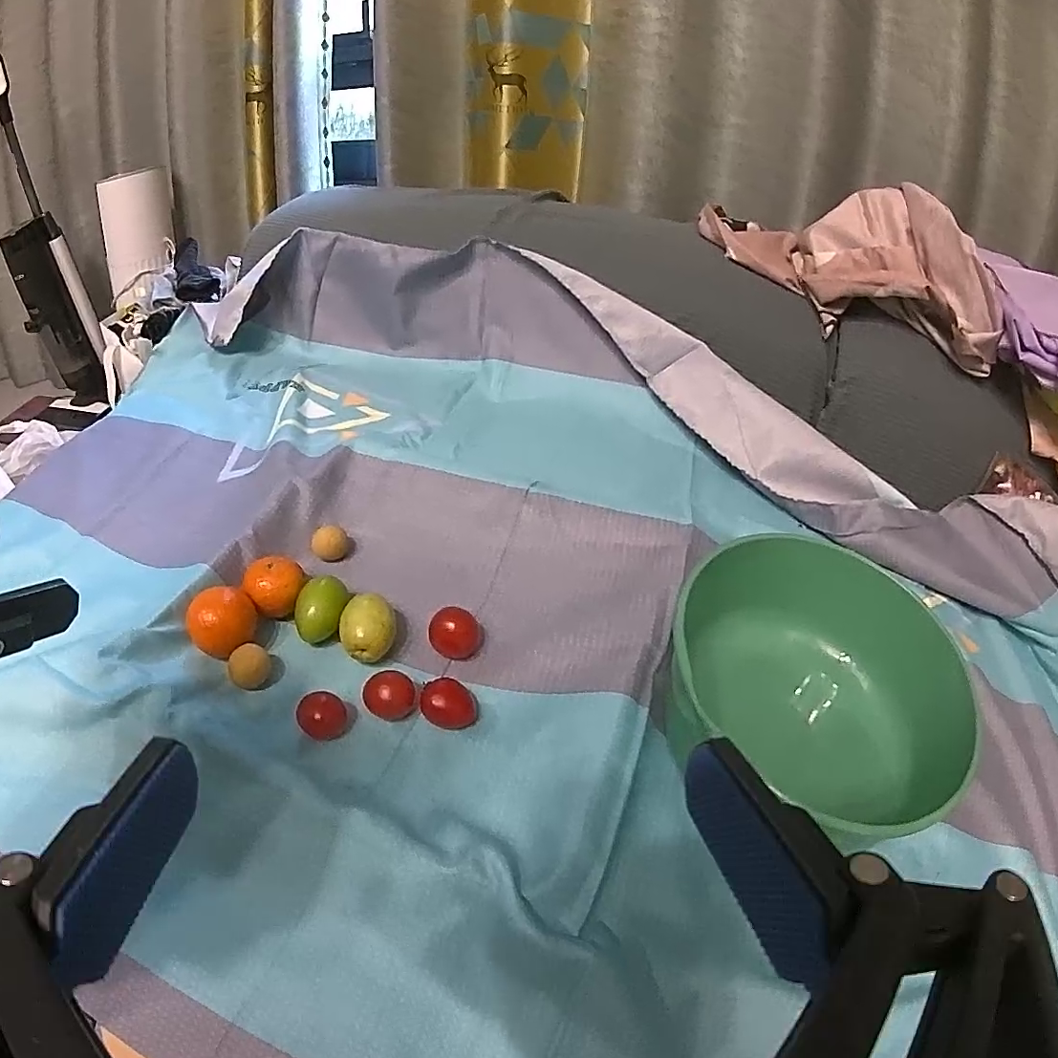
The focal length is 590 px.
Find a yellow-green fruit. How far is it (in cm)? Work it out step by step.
Location: (368, 622)
Edges: (367, 593), (367, 662)
Span in pixels = 662 - 593 = 69 px
True span ~ 4.2 cm
Depth = focal length * true span / span in pixels = 590 * 4.2 / 69 = 35.9 cm
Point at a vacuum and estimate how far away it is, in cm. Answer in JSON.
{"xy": [39, 260], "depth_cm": 99.3}
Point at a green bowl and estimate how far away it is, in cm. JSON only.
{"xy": [804, 658], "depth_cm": 34.4}
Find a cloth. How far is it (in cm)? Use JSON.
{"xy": [894, 248], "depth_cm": 40.3}
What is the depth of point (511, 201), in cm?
61.6
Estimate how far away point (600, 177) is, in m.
0.856
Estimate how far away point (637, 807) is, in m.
0.281
